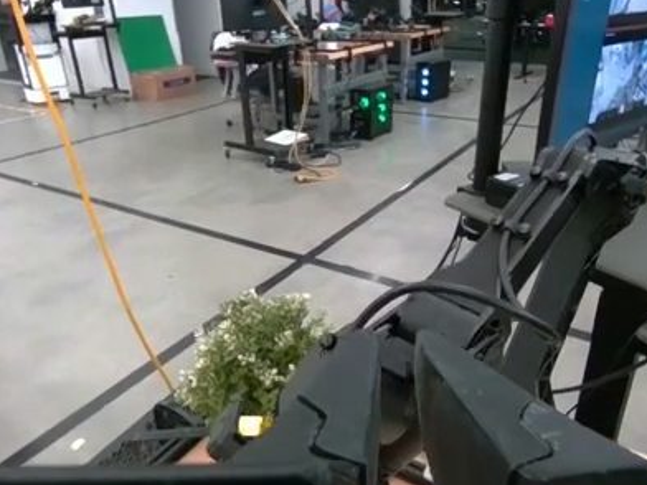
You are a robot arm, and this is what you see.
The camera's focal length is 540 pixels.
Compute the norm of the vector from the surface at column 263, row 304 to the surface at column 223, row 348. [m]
0.07

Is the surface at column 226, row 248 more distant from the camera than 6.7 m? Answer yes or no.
No

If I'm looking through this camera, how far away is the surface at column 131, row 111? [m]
6.31

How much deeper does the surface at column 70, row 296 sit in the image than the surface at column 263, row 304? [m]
2.14

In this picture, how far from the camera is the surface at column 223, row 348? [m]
0.55

